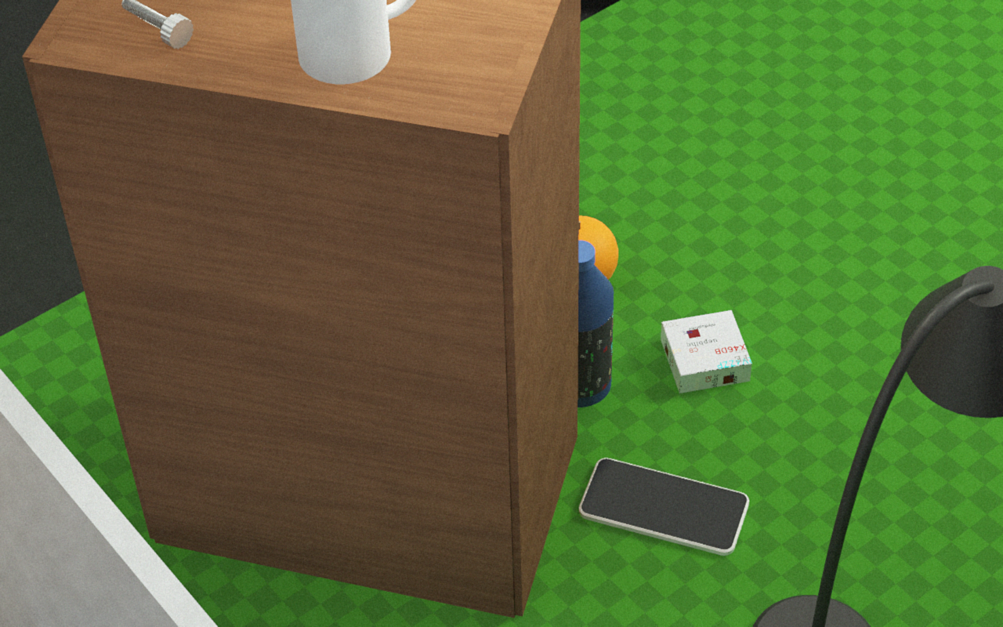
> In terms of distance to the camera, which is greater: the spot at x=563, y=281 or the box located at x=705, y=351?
The box located at x=705, y=351
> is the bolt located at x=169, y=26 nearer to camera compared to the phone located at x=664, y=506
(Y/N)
Y
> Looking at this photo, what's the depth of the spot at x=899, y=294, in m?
About 2.07 m
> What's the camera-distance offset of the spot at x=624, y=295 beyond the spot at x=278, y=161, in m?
About 0.64 m
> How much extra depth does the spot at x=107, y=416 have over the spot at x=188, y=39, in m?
About 0.54 m
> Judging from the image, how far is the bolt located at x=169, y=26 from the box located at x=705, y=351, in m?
About 0.76 m
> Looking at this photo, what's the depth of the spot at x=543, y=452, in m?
About 1.76 m
